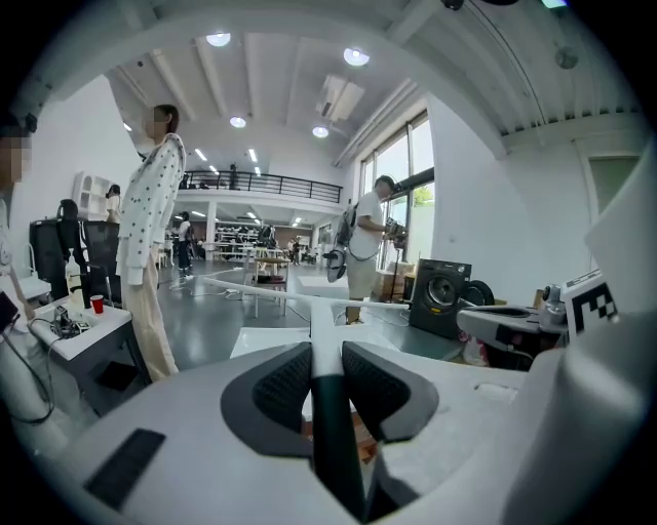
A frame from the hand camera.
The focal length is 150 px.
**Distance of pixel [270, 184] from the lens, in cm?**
533.4cm

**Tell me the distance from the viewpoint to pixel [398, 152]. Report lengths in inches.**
135.8in

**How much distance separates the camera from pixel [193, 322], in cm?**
127.8cm

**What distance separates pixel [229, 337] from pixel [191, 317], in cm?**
66.1cm

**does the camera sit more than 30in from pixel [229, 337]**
yes

